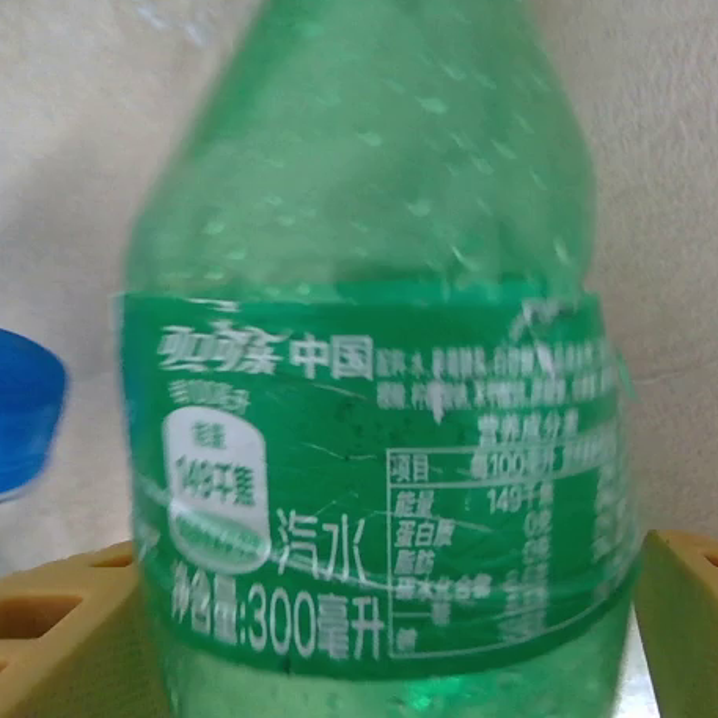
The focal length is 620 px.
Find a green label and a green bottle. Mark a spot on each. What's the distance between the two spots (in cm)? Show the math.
Green label: at (380, 490), depth ≈ 5.5 cm
Green bottle: at (384, 522), depth ≈ 5.5 cm
Offset in the image plane ≈ 0.3 cm
Depth offset = 5.5 − 5.5 = 0.0 cm
Straight-line distance = √(offset in the image plane² + depth offset²) = √(0.3² + 0.0²) = 0.3 cm
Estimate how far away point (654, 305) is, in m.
0.097
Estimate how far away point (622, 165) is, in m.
0.096
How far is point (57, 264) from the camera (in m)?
0.132
